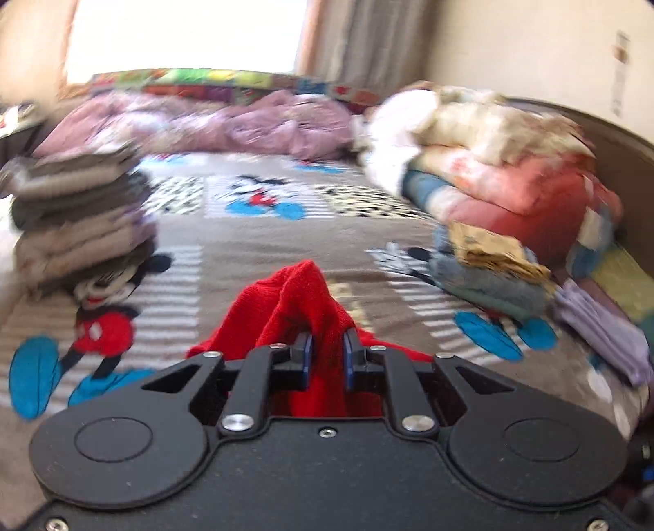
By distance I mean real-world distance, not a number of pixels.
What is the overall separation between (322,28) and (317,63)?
229 mm

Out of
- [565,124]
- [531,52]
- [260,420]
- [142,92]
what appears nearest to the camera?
[260,420]

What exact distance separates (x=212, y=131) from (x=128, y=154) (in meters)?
0.925

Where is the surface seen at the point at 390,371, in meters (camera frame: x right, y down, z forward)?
(0.019, 0.033, 0.087)

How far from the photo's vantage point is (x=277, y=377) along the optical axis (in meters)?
0.095

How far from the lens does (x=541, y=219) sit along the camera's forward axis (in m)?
0.599

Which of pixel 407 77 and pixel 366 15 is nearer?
pixel 366 15

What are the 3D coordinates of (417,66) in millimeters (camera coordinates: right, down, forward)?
(585, -1294, 1639)

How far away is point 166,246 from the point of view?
46.8 cm

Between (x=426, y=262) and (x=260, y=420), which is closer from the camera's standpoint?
(x=260, y=420)

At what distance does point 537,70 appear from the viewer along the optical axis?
942 millimetres

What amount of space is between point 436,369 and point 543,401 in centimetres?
3.8

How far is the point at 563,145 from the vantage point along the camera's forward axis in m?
0.614

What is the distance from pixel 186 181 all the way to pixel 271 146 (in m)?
0.581

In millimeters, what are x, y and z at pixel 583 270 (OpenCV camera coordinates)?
(658, 18, 583)

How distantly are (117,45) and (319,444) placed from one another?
1950 millimetres

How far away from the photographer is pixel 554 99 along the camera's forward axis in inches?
35.89

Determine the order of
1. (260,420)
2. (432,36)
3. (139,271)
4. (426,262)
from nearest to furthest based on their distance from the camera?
(260,420) → (139,271) → (426,262) → (432,36)

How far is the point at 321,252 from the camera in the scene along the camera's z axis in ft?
1.792

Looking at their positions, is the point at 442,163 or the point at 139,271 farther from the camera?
the point at 442,163

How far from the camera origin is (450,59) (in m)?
1.455

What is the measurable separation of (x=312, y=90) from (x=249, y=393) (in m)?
1.772

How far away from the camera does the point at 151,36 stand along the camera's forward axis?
1.098 meters
